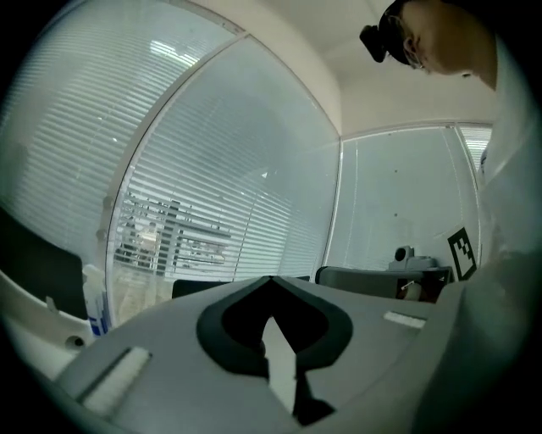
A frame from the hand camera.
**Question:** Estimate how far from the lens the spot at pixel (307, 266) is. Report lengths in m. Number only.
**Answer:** 0.845

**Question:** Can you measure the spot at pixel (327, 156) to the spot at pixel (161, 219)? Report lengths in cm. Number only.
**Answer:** 110.5

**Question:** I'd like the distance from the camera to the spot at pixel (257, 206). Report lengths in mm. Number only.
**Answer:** 548

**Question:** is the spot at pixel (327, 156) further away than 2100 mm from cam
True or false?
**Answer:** False.

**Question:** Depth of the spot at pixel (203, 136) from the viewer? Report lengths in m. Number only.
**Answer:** 0.373

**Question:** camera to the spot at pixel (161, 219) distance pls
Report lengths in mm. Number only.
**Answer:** 314

